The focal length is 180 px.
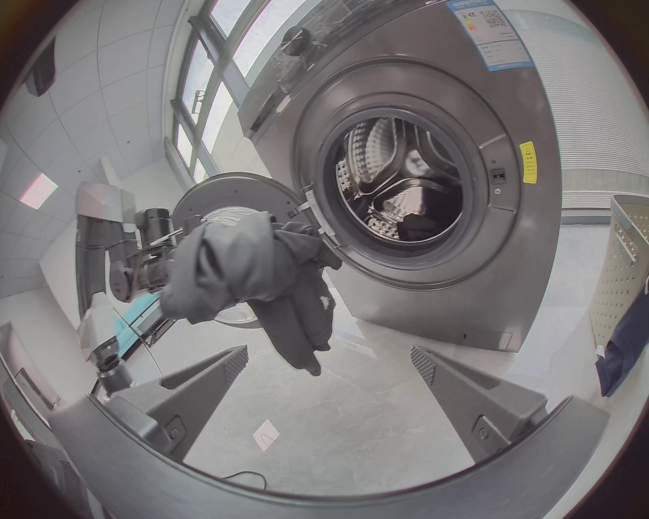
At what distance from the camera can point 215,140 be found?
173.0cm

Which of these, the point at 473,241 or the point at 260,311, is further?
the point at 473,241

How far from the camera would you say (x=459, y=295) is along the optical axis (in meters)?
0.318

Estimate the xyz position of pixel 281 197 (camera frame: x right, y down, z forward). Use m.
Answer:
(-0.104, -0.147, 0.399)

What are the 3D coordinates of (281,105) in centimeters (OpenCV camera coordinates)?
(-9.0, -32.0, 28.9)

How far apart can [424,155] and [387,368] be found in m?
0.652

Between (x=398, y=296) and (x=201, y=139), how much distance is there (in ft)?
10.044

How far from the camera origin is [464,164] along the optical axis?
0.189 metres

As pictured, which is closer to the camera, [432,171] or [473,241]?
[473,241]

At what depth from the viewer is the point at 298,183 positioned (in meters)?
0.428

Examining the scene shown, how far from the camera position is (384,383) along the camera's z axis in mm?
440

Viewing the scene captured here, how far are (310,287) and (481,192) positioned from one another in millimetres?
281

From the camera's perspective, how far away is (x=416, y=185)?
1.648 ft

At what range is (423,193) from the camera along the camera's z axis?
50.7 centimetres

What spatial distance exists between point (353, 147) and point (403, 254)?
1.440 feet

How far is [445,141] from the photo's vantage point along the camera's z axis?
186 mm

